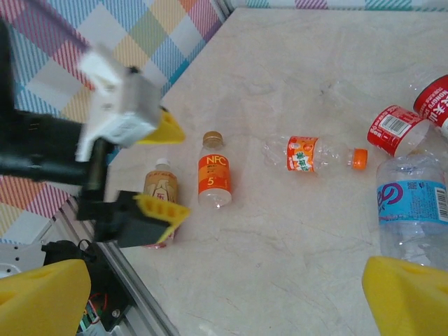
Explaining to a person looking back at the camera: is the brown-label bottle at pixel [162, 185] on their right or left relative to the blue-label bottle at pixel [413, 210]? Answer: Right
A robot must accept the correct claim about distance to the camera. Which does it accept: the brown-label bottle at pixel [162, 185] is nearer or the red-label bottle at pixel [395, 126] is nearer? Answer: The red-label bottle is nearer
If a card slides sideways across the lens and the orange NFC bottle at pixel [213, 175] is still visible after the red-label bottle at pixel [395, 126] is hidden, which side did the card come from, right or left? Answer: Right
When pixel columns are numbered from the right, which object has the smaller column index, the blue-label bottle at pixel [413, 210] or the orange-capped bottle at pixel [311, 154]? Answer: The blue-label bottle
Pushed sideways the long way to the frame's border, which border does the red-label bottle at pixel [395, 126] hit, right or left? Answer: Left
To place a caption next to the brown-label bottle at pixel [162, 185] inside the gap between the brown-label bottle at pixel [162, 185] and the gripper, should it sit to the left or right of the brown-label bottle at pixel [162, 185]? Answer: Right
